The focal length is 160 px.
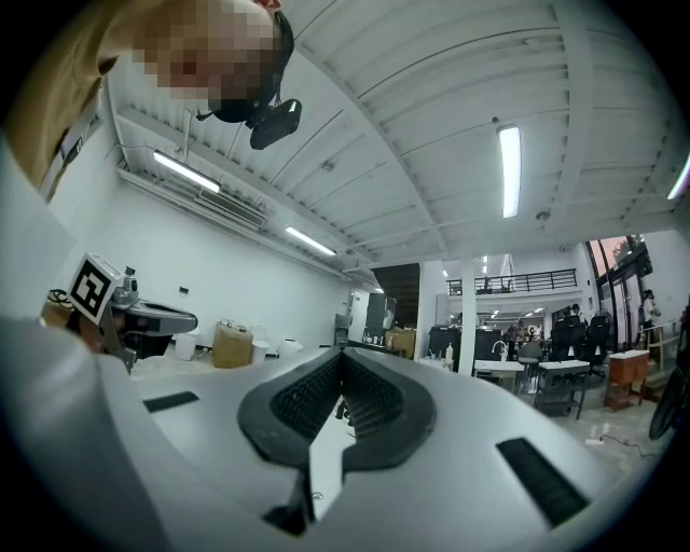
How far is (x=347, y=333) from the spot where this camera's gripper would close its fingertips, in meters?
5.34

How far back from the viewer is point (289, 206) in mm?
2386

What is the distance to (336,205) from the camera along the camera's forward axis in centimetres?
247.9

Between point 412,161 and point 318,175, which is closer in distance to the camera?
point 412,161

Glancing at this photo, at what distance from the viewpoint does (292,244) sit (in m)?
4.11

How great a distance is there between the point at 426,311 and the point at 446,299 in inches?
44.23

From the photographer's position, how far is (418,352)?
2.75 meters

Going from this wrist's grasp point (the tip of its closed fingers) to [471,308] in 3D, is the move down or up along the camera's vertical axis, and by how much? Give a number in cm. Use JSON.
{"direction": "down", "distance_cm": 57.2}

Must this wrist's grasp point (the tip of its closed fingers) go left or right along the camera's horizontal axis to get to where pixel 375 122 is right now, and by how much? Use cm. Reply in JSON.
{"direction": "right", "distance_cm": 27.7}

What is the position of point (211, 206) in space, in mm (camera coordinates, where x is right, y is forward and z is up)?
(-2445, 2366, 1167)

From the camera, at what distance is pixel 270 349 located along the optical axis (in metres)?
3.46

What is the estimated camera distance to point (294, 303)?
4.11 meters

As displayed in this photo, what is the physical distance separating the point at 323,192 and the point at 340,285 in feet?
11.52

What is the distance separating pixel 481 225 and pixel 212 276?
502.3cm

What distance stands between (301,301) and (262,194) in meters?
2.90

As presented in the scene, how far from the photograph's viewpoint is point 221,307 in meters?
2.85

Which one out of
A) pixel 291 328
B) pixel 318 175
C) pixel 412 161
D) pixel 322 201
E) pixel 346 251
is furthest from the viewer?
pixel 291 328

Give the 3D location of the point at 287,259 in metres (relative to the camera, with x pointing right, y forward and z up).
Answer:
(-1.521, 4.097, 0.287)

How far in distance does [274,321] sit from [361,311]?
128.95 inches

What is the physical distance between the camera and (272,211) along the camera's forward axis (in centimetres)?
286.4

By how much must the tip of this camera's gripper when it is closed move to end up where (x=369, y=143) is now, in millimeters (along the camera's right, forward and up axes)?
(250, 1312, 1354)

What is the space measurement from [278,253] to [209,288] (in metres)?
1.79

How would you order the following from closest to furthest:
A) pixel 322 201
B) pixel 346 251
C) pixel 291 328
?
pixel 322 201
pixel 346 251
pixel 291 328

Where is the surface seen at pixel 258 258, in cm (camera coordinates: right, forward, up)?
(-205.8, 355.7, 28.4)

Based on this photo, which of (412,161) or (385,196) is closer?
(412,161)

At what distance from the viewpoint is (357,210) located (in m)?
2.52

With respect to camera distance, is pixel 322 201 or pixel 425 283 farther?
pixel 425 283
